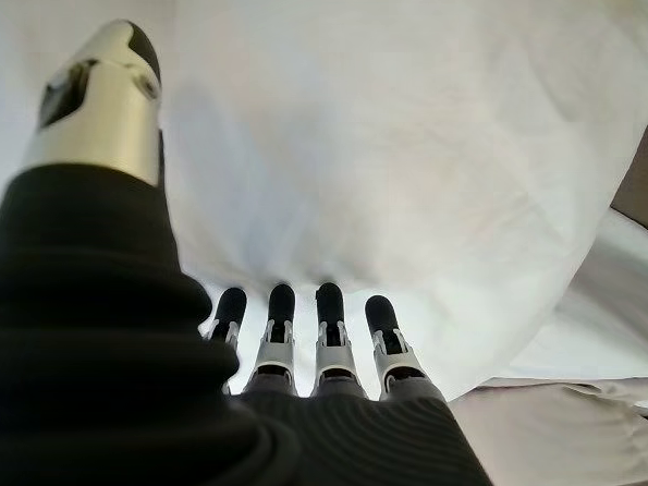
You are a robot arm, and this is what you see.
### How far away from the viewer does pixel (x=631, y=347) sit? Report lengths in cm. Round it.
The depth is 38 cm.

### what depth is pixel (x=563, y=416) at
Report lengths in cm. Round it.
Roughly 46 cm.

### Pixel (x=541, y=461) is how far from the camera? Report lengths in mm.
481 mm.

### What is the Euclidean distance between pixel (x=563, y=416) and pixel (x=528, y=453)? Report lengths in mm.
That's roughly 71 mm.

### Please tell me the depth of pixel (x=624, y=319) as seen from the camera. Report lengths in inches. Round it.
15 in.

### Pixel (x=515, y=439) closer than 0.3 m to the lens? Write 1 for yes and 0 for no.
0

